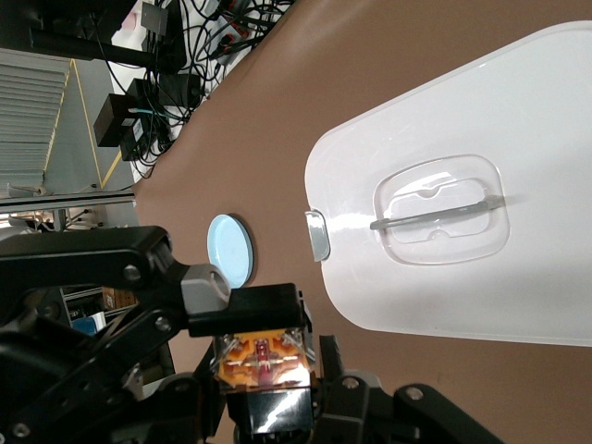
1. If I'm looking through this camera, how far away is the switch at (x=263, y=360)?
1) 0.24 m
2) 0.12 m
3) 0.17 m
2) 0.12 m
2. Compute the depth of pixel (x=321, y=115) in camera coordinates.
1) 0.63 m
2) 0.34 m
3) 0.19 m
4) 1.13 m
1) 0.63 m
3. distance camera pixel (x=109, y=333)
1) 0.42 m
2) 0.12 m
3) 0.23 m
2) 0.12 m
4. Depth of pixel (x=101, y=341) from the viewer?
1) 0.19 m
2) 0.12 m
2) 0.12 m
